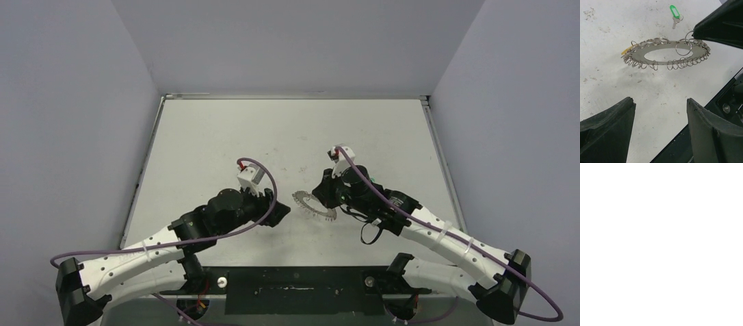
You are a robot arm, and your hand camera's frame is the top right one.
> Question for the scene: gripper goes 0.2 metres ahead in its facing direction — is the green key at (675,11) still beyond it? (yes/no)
yes
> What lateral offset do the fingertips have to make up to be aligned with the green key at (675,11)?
3.4 centimetres right
